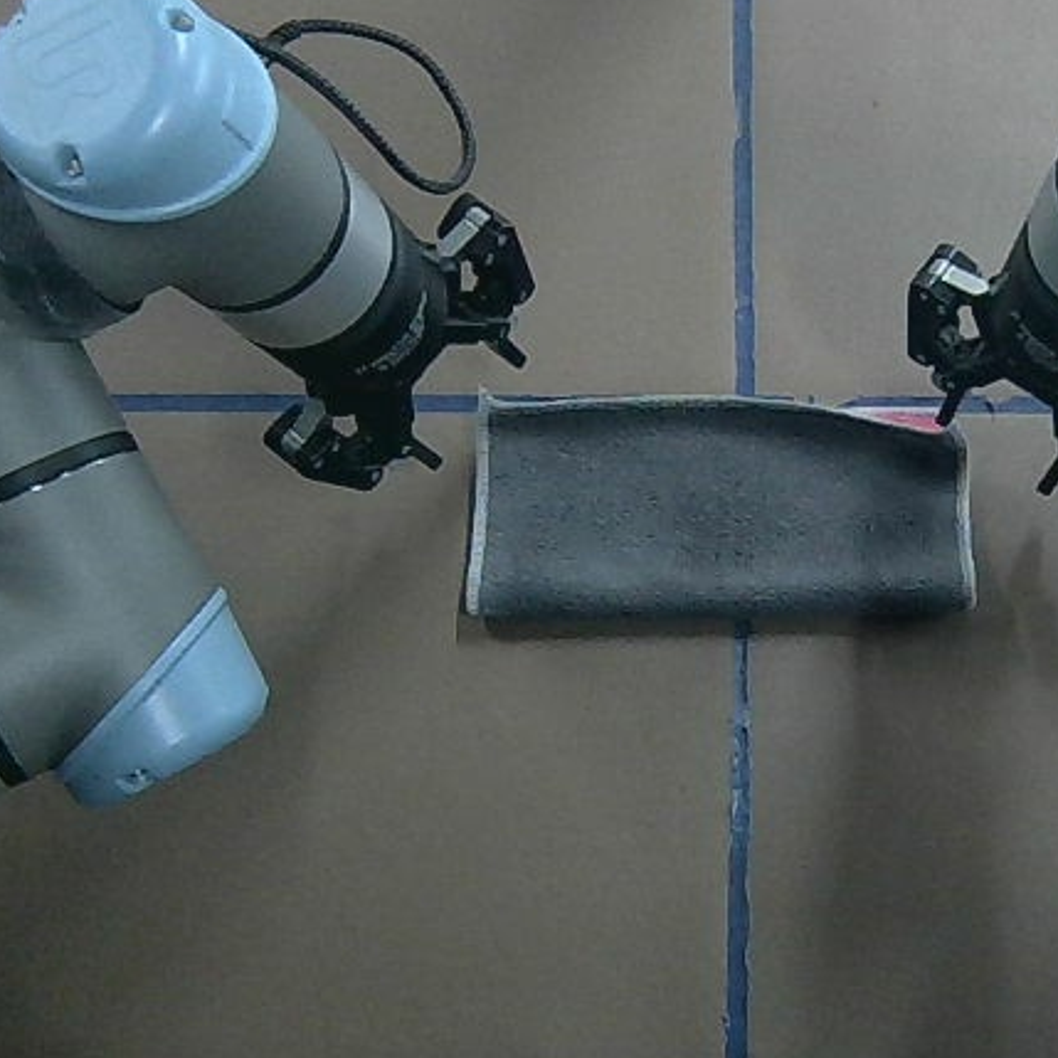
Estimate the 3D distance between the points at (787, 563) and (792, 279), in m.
0.170
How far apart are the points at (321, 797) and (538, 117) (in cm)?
40.0
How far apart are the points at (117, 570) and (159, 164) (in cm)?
13.1
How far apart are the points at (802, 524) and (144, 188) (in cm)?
40.7
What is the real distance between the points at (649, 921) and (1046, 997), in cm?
18.6
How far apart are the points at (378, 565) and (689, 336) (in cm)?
20.1
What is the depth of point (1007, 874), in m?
0.814
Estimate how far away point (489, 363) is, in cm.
90.1
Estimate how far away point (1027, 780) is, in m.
0.827
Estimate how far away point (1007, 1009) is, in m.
0.790
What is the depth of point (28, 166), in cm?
51.8
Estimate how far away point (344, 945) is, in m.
0.796
